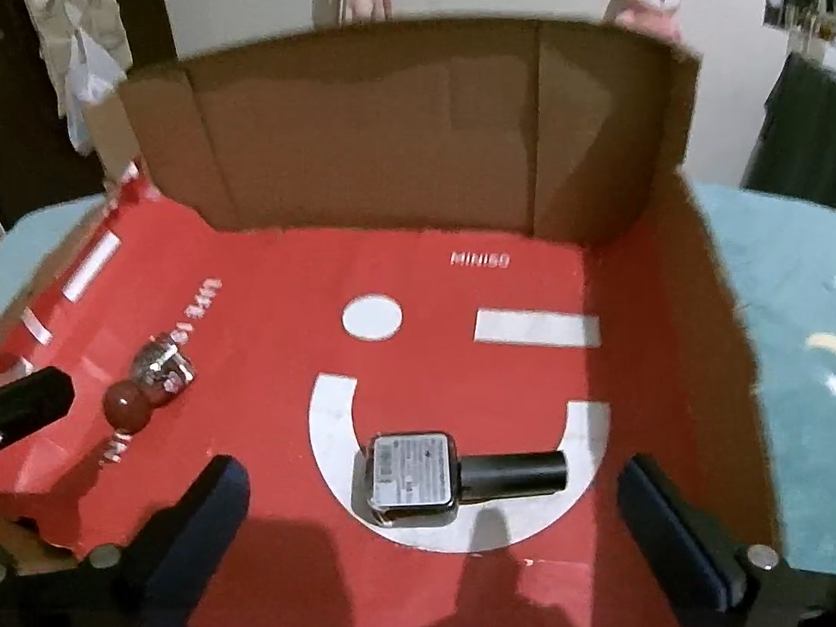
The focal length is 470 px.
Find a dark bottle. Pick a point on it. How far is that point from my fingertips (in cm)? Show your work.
Where the fingertips would meet: pixel (435, 456), depth ≈ 12.9 cm
Dark bottle: pixel (419, 478), depth ≈ 16.3 cm
Forward = object depth − fingertip depth = 16.3 − 12.9 = 3.4 cm
Right of the fingertips ≈ -0.5 cm
Down from the fingertips ≈ 1.8 cm
Distance = √(forward² + right² + down²) = √(3.4² + (-0.5)² + 1.8²) = 3.9 cm
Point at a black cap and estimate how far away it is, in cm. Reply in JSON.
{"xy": [520, 474], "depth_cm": 16.7}
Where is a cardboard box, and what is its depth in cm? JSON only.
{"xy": [533, 129], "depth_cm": 23.2}
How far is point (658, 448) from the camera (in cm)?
17.0
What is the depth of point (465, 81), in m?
0.219
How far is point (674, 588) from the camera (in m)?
0.073
